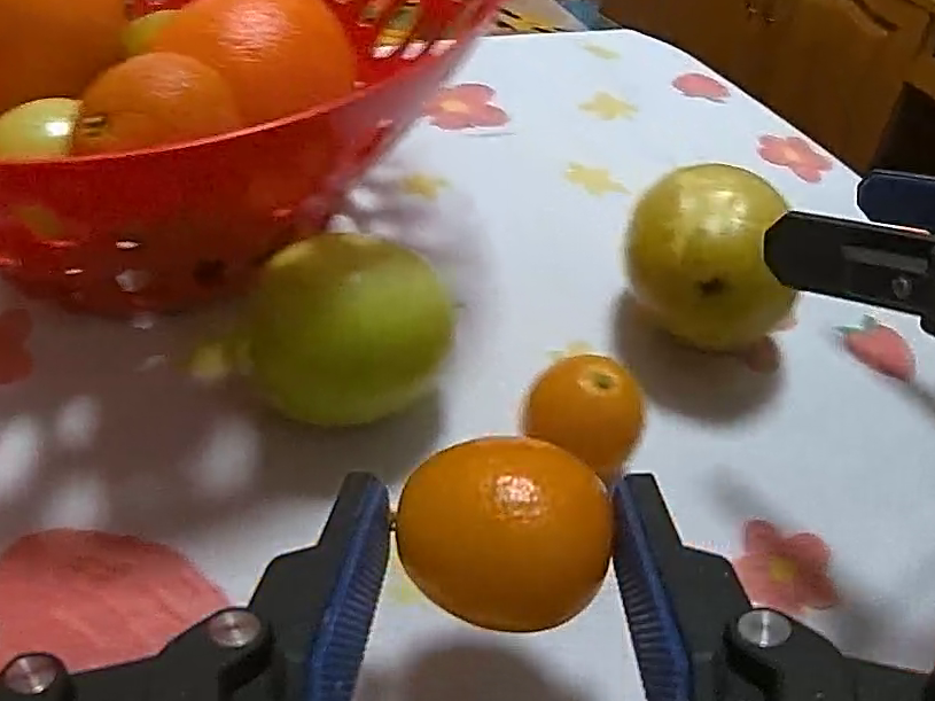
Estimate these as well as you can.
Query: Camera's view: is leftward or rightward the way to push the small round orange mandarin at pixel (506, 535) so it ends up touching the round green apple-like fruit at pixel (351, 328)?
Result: leftward
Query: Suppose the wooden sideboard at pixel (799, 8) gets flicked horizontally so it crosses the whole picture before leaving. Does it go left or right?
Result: left
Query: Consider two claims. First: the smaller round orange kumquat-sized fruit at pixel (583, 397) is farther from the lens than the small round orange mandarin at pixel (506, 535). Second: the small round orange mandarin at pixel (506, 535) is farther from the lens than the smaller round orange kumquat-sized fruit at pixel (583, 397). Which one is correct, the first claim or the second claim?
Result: the first claim
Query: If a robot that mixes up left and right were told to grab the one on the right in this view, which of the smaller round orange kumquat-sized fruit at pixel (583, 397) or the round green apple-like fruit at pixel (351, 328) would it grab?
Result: the round green apple-like fruit
